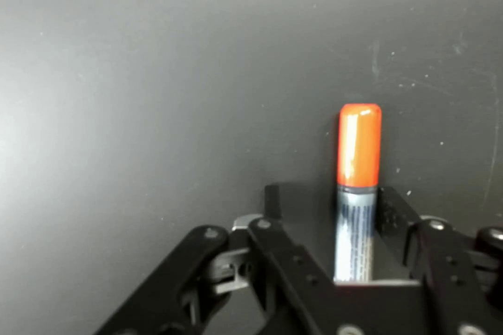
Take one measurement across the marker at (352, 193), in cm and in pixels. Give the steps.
Physical size ≈ 1.7 cm
Opposite edges: (337, 193), (376, 194)
Size in the image = √((376 − 337)² + (194 − 193)²) = 39 px
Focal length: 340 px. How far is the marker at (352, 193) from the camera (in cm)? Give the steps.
Distance = focal length × physical size / size in the image = 340 × 1.7 / 39 = 14.8 cm
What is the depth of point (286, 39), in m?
0.155
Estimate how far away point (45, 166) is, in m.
0.167
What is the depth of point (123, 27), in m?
0.153
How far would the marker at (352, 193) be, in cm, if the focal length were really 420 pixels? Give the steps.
Distance = focal length × physical size / size in the image = 420 × 1.7 / 39 = 18.3 cm
